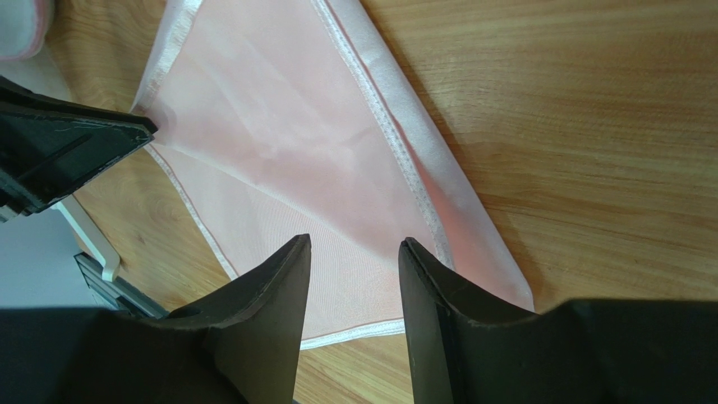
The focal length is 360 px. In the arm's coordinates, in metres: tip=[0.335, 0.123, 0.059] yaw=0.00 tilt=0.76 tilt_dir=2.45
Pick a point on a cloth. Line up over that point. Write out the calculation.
Cloth: pixel (298, 149)
Where the gripper would land: (405, 205)
Gap right in the image ≈ -0.073 m
Gap up in the image ≈ 0.018 m
Image right, in the arm's axes = (cos(yaw), sin(yaw)) = (cos(0.00), sin(0.00)) = (1.000, 0.000)
Image up, in the arm's axes = (-sin(yaw), cos(yaw)) = (0.000, 1.000)
Move = gap right × image right + gap up × image up = -0.073 × (1.000, 0.000) + 0.018 × (0.000, 1.000) = (-0.073, 0.018) m
New position = tip + move = (0.335, 0.123) + (-0.073, 0.018) = (0.262, 0.141) m
Distance to move = √((-0.073)² + 0.018²) = 0.075 m
Lined up before moving (within 0.02 m)? 0.075 ≥ 0.02, so no
